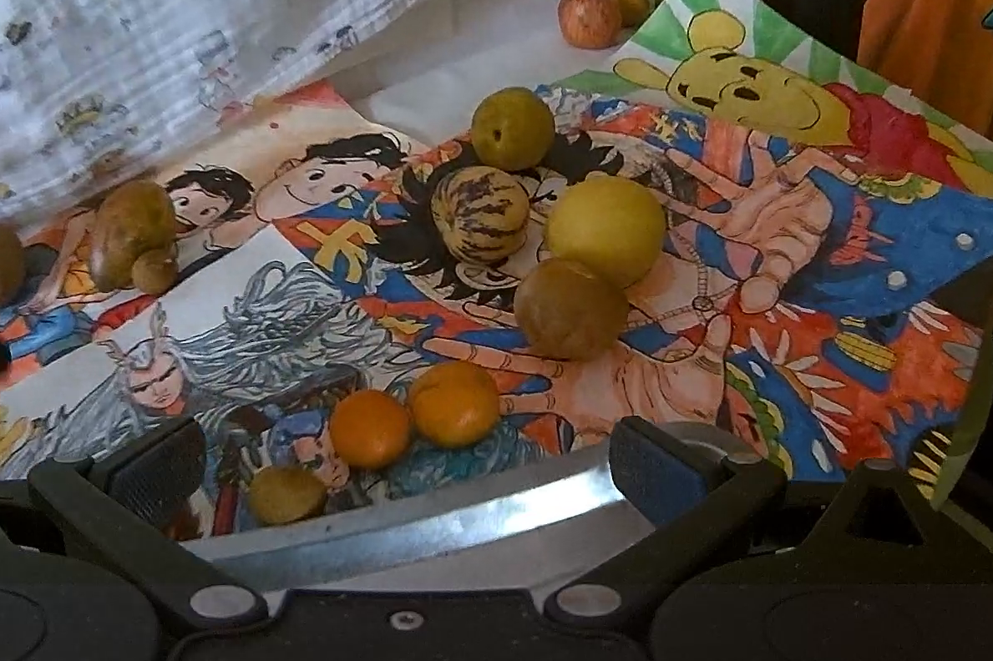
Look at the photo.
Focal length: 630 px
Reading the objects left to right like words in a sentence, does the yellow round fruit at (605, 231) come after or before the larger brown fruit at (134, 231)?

after

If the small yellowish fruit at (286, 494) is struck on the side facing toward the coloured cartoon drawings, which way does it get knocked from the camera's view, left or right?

left

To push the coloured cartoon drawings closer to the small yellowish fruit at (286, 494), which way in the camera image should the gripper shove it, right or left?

left

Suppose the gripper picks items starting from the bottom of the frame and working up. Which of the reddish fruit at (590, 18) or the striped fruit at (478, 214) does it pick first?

the striped fruit

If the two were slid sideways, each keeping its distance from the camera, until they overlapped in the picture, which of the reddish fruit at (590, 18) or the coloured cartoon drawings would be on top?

the coloured cartoon drawings

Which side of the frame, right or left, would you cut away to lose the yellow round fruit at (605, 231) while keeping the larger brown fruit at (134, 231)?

right

